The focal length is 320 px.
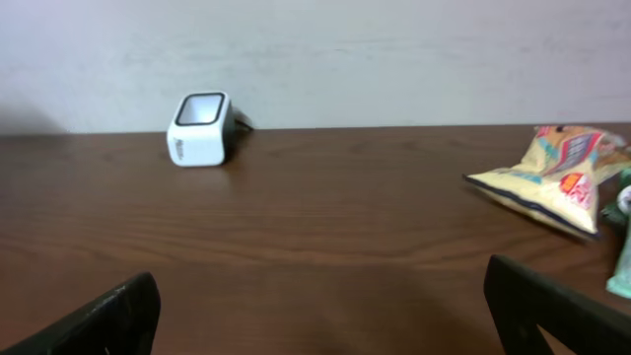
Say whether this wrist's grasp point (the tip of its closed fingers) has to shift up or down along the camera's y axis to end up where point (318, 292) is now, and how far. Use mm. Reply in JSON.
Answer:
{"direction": "down", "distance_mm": 73}

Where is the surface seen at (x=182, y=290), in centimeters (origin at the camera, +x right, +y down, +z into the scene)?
(-12.5, 11.0, 30.7)

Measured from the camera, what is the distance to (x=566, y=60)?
1.689 ft

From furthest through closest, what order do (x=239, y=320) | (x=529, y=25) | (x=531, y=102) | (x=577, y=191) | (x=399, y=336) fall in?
1. (x=531, y=102)
2. (x=529, y=25)
3. (x=577, y=191)
4. (x=239, y=320)
5. (x=399, y=336)

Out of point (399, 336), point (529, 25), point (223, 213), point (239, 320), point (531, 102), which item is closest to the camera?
point (399, 336)

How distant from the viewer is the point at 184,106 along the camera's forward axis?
1.730 ft

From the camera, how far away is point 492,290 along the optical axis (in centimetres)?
8.7

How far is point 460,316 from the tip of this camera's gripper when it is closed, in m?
0.227

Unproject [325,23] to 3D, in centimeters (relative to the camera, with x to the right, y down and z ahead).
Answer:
(2.1, -24.5, 51.0)

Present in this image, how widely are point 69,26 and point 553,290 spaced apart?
29.22 inches

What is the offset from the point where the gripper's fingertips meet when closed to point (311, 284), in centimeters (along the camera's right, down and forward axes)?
(-0.1, 6.8, 21.0)

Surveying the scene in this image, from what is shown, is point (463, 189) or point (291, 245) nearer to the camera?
point (291, 245)

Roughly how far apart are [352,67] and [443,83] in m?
0.159

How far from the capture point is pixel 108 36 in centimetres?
55.9

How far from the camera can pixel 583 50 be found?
0.505 meters

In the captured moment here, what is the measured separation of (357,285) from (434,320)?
0.071 meters

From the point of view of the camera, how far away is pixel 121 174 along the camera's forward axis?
20.10 inches

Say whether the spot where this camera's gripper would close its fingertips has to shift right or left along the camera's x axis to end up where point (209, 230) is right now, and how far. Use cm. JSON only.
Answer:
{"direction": "left", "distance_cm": 12.2}

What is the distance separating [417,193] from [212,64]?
41.1cm

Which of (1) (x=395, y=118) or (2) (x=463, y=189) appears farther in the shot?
(1) (x=395, y=118)

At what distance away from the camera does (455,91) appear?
21.84 inches

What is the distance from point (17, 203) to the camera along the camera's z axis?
0.455 metres

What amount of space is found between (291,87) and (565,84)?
0.466m

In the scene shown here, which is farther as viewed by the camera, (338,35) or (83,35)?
(83,35)

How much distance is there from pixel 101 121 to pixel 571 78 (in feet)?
2.879

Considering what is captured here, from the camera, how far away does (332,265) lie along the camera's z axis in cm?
32.2

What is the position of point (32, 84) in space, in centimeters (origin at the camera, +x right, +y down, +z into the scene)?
(-55.3, -18.1, 62.5)
